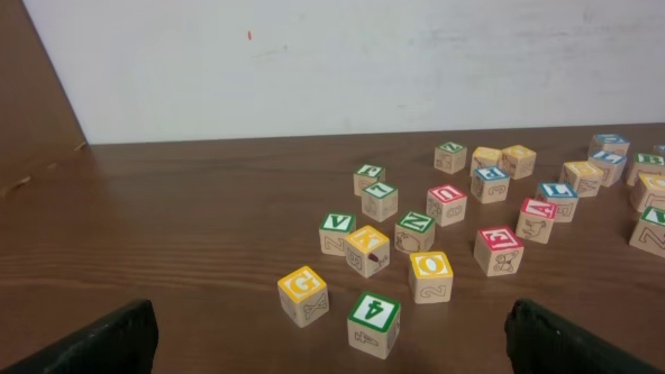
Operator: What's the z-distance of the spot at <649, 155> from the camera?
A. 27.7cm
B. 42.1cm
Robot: B
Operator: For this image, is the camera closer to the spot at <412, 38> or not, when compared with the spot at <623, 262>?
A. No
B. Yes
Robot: A
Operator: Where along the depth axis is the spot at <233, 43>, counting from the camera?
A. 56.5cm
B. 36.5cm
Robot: A
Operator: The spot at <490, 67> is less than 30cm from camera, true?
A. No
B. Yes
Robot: A
